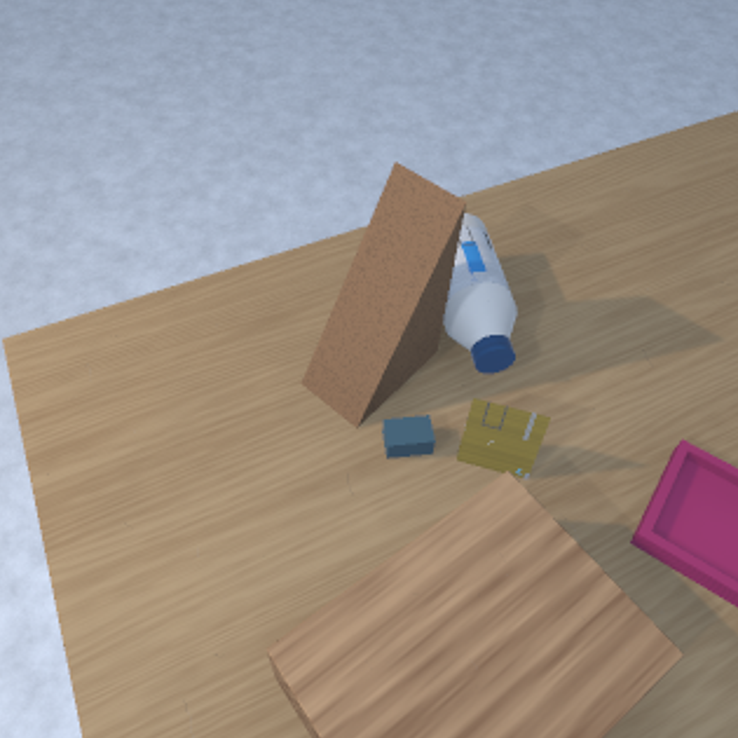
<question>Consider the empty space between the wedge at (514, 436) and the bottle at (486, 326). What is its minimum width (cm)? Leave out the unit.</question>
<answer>5</answer>
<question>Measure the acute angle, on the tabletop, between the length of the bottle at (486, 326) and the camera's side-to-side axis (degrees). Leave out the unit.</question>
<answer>81</answer>
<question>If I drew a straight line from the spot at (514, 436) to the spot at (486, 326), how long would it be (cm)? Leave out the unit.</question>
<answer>9</answer>
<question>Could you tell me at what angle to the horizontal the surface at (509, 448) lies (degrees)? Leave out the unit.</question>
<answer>77</answer>
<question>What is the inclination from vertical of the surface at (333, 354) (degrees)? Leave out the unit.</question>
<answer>32</answer>
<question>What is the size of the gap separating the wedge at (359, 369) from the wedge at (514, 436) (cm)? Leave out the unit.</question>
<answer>6</answer>
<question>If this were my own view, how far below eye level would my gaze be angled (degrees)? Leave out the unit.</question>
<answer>54</answer>
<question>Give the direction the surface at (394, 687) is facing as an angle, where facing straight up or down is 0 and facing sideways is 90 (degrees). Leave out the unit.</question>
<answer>0</answer>
